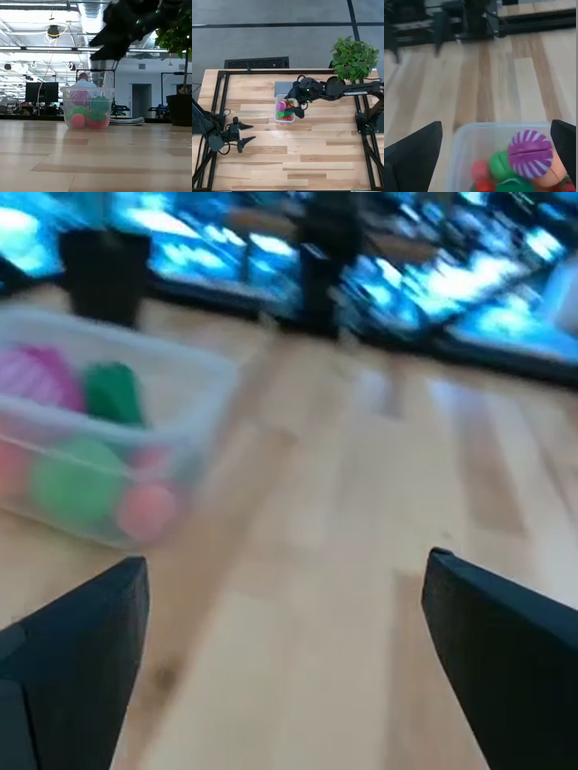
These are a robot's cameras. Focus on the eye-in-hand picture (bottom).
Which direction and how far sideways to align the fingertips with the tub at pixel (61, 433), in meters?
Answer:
It comes to 0.092 meters left.
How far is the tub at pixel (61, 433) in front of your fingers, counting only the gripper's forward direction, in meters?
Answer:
The tub at pixel (61, 433): 0.141 meters.
